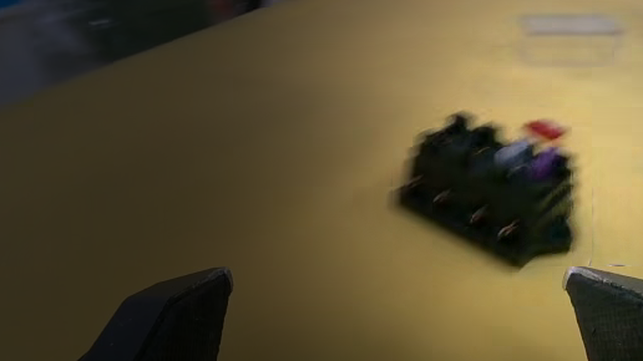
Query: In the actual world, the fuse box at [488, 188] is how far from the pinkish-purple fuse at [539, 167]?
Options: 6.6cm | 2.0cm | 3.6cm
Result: 2.0cm
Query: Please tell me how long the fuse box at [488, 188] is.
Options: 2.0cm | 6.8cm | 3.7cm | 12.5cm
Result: 6.8cm
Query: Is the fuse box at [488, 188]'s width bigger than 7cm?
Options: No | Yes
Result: No
